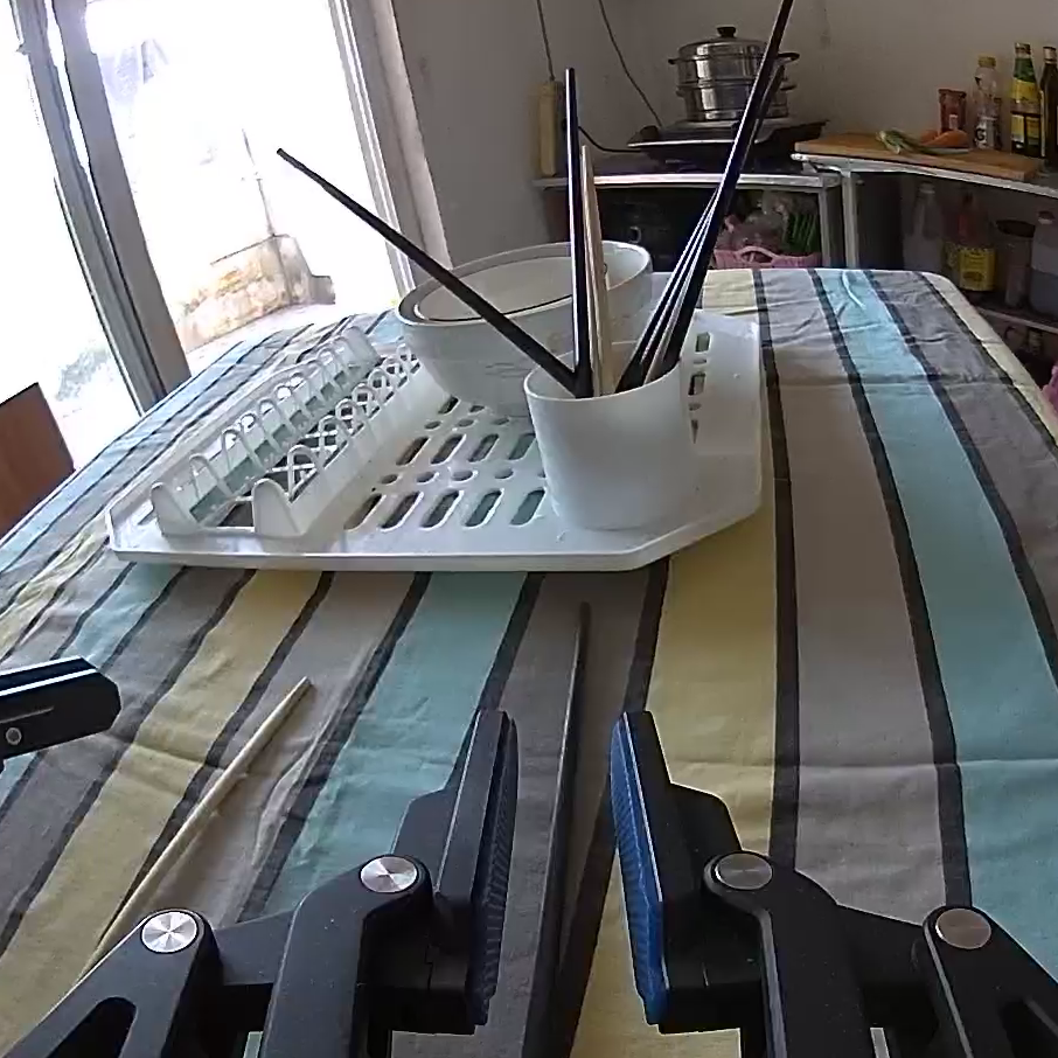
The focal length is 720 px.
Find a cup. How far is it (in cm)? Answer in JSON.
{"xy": [618, 453], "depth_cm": 28.3}
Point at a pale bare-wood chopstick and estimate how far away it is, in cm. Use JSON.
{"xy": [235, 770], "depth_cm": 23.9}
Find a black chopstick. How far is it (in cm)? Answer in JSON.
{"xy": [507, 327], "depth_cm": 30.2}
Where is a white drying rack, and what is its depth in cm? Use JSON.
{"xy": [339, 459], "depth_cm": 38.8}
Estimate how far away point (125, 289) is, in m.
1.08
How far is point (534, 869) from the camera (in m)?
0.20
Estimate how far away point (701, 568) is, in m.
0.29
